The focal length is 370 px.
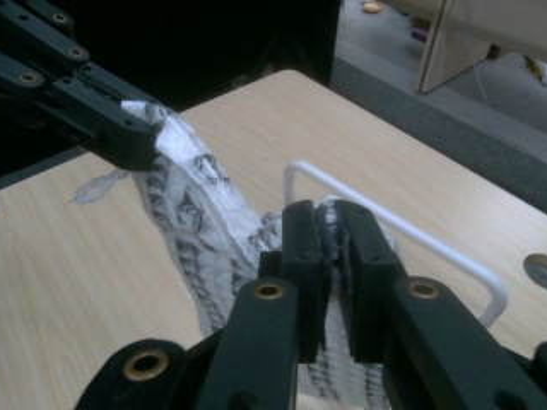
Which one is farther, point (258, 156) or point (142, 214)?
point (258, 156)

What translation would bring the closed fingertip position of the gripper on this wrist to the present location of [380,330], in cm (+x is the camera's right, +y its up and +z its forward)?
(0.9, -1.9, -3.6)

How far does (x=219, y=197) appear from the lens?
130mm

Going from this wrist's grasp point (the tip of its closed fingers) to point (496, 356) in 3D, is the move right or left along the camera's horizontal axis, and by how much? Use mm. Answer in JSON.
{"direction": "right", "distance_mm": 18}

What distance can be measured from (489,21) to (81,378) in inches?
65.25

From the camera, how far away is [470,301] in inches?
15.05

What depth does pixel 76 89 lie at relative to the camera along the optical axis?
14.0 centimetres

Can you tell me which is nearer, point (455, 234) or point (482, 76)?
point (455, 234)

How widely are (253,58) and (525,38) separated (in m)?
1.022

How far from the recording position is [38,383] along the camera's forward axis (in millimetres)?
348

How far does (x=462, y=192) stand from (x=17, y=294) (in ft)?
1.797

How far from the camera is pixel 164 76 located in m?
1.276

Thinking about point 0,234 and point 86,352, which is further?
point 0,234

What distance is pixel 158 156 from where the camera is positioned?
15.2 cm

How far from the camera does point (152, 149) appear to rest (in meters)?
0.149

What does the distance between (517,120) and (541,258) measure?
1449mm

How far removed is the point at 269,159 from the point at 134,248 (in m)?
0.220

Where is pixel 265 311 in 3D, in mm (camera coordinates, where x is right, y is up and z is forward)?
(-1, -18, 63)

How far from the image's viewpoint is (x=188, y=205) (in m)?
0.140

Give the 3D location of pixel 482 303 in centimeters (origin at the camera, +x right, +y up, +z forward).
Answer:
(22.0, -10.3, 38.0)

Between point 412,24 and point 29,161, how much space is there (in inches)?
84.81

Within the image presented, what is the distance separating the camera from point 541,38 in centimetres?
126.2

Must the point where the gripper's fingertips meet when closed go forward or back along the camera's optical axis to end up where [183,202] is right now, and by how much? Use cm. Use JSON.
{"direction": "forward", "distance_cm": 3.4}

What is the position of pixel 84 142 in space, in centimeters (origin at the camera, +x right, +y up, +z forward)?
(-7.2, 2.4, 14.5)

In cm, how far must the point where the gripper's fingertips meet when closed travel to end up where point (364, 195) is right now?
39.4

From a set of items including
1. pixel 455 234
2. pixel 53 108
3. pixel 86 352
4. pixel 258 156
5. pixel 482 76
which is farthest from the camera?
pixel 482 76

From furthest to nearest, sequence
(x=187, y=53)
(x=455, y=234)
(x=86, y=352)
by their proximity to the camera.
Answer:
(x=187, y=53), (x=455, y=234), (x=86, y=352)
